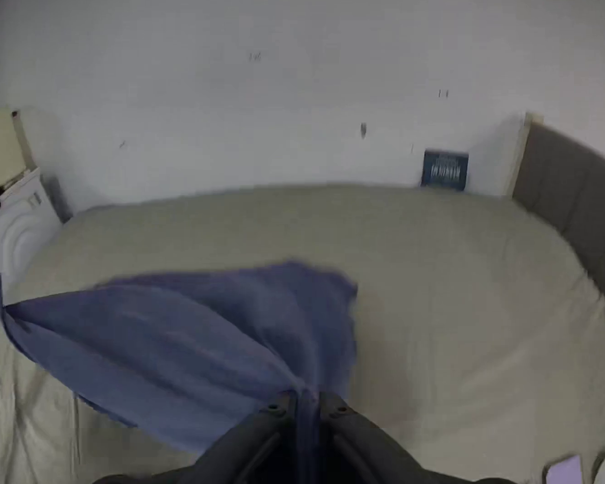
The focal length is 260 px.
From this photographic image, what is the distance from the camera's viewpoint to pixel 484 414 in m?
0.227

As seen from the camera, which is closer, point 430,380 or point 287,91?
point 430,380

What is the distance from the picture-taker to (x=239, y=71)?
2.441ft

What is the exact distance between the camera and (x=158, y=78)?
758 millimetres

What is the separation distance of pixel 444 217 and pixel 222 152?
2.547ft

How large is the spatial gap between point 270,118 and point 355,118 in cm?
28.5

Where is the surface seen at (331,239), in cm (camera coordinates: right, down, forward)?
(6.5, -0.7, 58.7)

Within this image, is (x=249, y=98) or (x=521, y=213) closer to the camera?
(x=521, y=213)

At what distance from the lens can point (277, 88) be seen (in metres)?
0.773

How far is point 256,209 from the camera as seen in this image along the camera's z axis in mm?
761

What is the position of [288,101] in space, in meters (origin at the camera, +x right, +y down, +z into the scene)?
(-0.048, -0.474, 0.795)

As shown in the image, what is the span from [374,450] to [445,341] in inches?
13.72

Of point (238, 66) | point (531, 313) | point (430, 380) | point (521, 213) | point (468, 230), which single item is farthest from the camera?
point (238, 66)

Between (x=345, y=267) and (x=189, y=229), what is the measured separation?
0.462 meters

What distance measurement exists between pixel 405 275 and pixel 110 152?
126.2cm

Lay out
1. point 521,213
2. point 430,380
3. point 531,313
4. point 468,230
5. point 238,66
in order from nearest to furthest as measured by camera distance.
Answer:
point 430,380 → point 531,313 → point 468,230 → point 521,213 → point 238,66

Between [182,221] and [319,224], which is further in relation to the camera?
[182,221]

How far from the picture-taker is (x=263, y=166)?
92.8 centimetres

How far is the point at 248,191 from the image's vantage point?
893mm

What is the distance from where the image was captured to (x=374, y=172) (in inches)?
35.22

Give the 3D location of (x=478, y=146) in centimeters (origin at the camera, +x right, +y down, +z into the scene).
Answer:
(62.8, -37.4, 77.1)

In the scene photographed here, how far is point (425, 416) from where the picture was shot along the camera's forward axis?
0.247 metres

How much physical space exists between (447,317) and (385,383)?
0.530 ft
